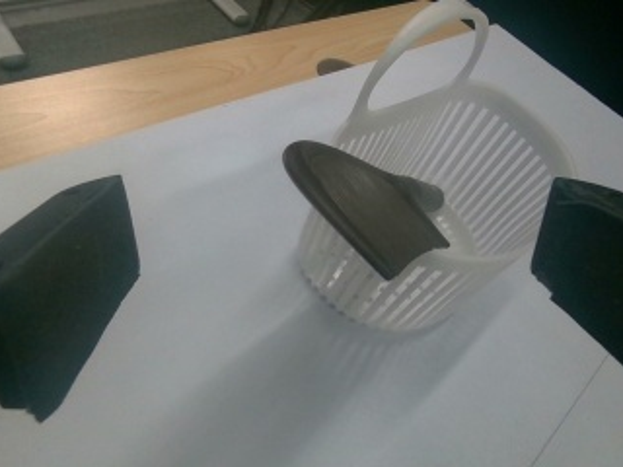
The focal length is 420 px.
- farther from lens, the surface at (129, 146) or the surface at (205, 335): The surface at (129, 146)
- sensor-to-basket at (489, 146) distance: 26 cm
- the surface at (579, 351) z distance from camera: 27 cm
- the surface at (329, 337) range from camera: 23 cm
